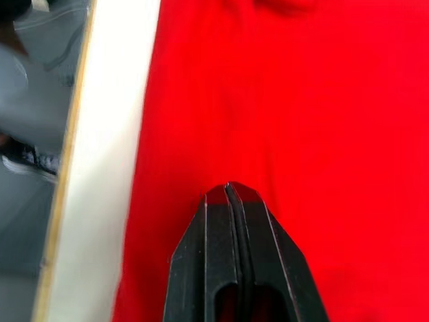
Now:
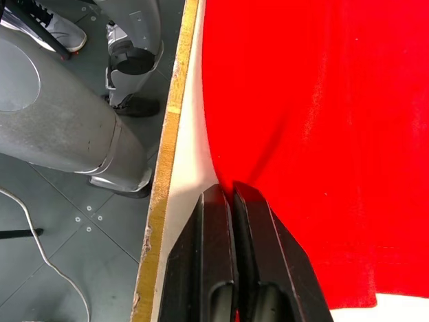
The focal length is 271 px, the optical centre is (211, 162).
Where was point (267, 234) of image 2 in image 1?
on the gripper
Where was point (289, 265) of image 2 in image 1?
on the gripper
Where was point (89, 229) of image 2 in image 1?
out of view
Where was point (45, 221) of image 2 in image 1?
out of view
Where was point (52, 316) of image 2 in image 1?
out of view
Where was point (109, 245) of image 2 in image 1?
out of view
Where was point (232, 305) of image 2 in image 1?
on the gripper
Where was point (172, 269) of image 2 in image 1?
on the gripper
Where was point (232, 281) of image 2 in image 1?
on the gripper
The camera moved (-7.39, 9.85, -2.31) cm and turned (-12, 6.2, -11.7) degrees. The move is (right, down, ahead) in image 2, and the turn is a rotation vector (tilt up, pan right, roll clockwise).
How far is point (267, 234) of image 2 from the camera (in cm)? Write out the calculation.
Match in image 1: it moves with the camera, so can't triangulate
Estimated depth ~ 6.7 cm
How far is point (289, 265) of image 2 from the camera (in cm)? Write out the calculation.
Match in image 1: it moves with the camera, so can't triangulate
Estimated depth ~ 6.2 cm
